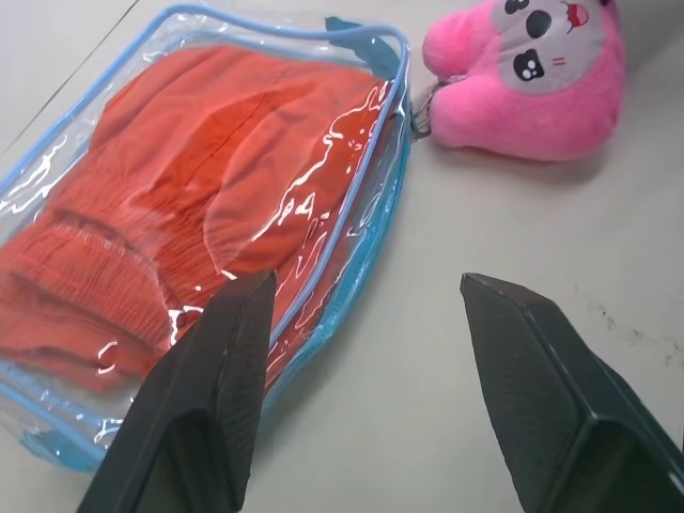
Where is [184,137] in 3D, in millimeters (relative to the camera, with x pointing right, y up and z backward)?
(-80, 61, -212)

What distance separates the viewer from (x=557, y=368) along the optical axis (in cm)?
6.4

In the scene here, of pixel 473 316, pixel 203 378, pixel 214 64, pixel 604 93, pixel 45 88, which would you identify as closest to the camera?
pixel 203 378

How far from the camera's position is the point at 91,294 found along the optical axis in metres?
0.182

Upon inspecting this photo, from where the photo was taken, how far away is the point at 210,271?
0.182 metres

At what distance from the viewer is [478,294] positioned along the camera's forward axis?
0.307ft

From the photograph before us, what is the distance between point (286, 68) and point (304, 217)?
0.331 feet

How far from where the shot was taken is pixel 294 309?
0.171 meters

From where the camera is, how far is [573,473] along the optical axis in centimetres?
6.2

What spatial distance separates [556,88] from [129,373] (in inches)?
8.74

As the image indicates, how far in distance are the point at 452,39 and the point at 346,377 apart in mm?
180

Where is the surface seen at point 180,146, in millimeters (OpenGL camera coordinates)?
(-81, 56, -210)

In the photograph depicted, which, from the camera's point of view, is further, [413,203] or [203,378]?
[413,203]

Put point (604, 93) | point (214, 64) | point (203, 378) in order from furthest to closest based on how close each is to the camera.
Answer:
point (214, 64) > point (604, 93) > point (203, 378)

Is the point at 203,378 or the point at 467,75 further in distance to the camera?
the point at 467,75

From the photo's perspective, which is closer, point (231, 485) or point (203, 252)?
point (231, 485)

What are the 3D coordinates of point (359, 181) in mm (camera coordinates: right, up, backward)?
(8, 36, -195)

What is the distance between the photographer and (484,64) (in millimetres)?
206

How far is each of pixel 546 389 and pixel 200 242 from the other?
0.156 meters

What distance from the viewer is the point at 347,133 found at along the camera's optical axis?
0.673 ft

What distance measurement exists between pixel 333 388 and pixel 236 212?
89mm

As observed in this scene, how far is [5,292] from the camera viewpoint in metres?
0.189

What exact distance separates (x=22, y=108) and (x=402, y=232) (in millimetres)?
329
